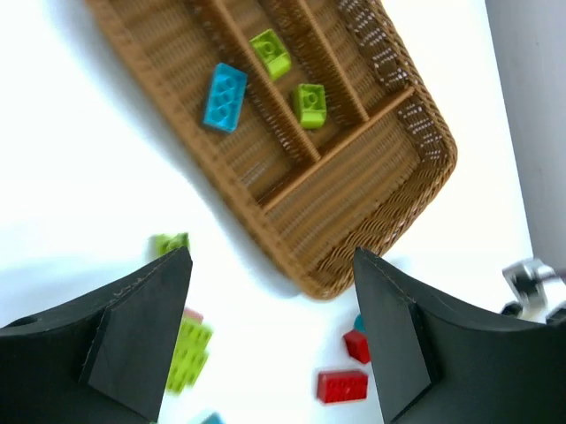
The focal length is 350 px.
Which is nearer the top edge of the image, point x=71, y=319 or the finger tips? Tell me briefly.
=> The finger tips are nearer the top of the image than point x=71, y=319.
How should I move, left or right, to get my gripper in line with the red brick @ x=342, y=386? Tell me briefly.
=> Right, as far as I can tell.
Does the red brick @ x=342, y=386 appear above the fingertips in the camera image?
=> No.
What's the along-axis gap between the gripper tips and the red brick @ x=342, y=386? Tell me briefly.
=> Still 25 mm.
